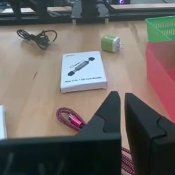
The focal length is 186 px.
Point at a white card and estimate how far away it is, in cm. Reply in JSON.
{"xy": [82, 71], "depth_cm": 36.3}
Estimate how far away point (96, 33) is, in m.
0.544
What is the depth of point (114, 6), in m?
0.723
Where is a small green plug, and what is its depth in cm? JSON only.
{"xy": [110, 42], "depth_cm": 44.5}
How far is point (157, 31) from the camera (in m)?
0.440
